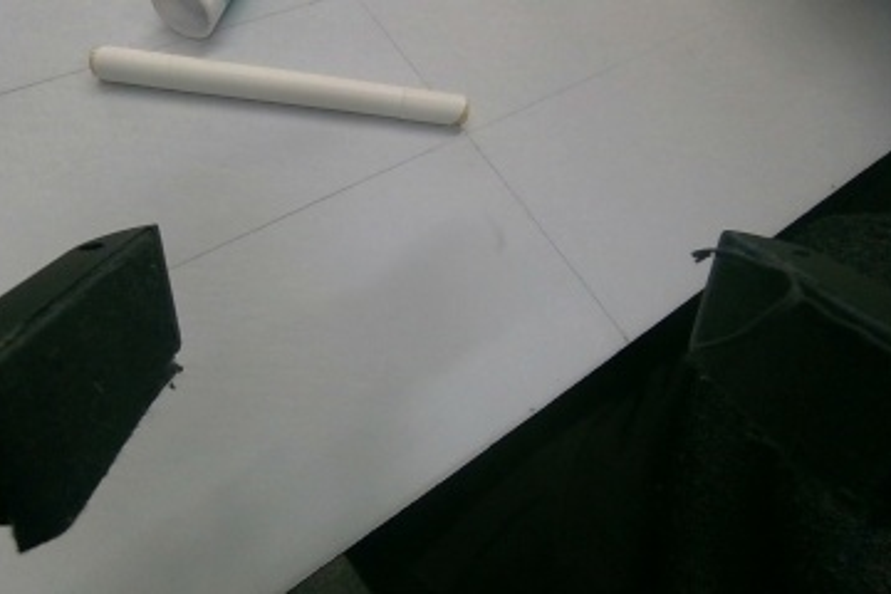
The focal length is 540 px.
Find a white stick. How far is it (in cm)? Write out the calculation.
Pixel: (129, 68)
Edge pixels: (89, 61), (467, 112)
Span in the image = √((467 − 89)² + (112 − 61)²) = 381 px
Real span ≈ 14.6 cm
Distance = focal length × real span / span in the image = 540 × 14.6 / 381 = 20.7 cm
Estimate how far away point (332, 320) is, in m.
0.185
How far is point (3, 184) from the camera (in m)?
0.181
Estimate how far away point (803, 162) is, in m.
0.262
